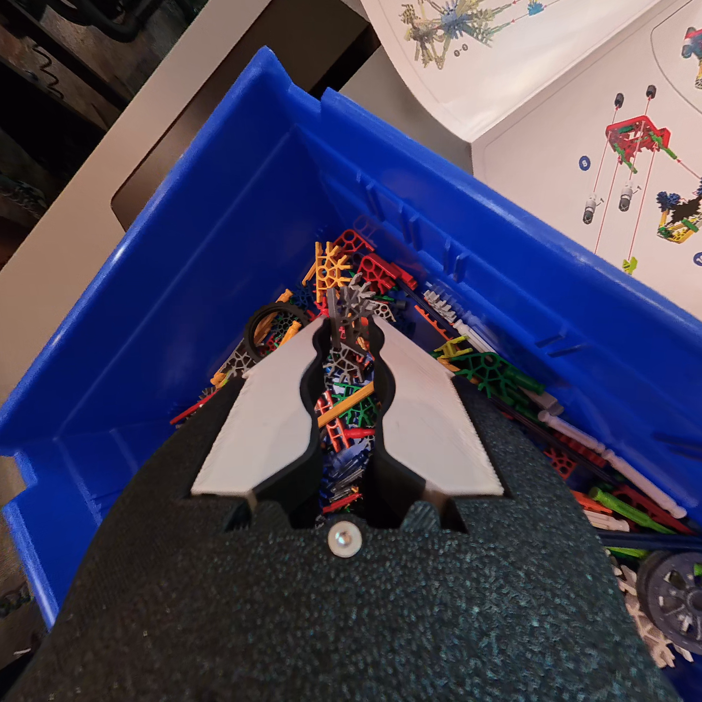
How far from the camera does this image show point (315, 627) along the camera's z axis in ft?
0.137

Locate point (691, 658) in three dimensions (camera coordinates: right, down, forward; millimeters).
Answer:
(140, 126, 121)

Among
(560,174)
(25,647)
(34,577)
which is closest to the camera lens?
(34,577)

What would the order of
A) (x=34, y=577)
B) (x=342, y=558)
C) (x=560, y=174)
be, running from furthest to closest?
1. (x=560, y=174)
2. (x=34, y=577)
3. (x=342, y=558)

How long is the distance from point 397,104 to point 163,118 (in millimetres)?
219

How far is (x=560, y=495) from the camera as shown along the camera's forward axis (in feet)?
0.203

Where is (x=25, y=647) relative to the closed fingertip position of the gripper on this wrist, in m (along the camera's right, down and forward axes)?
(-1.153, 1.063, 0.890)

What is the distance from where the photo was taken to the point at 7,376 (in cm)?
30.3

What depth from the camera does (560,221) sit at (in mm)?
148

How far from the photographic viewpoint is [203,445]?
72 millimetres

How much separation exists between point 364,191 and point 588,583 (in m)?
0.136

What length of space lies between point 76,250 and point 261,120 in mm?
288

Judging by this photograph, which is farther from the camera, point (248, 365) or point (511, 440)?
point (248, 365)

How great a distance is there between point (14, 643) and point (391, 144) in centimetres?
193.3

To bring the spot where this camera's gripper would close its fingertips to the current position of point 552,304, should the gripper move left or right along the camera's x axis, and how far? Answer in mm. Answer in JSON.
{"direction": "right", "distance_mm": 61}

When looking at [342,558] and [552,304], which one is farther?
[552,304]

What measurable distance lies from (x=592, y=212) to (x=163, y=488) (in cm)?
20.8

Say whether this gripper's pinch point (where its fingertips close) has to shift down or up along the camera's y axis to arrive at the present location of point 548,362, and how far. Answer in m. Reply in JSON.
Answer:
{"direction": "down", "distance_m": 0.020}

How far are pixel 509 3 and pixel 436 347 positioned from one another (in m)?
0.157

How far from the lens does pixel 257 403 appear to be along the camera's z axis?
0.278 feet

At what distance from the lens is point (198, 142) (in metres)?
0.112

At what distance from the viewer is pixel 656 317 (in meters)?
0.066

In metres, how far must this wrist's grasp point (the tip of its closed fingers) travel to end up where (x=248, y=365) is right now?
0.084

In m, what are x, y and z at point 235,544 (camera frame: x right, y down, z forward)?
(-0.020, 0.033, 0.051)

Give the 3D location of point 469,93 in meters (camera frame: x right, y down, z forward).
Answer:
(0.050, -0.109, 0.124)

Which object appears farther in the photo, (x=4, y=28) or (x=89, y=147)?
(x=4, y=28)

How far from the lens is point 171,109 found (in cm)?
26.6
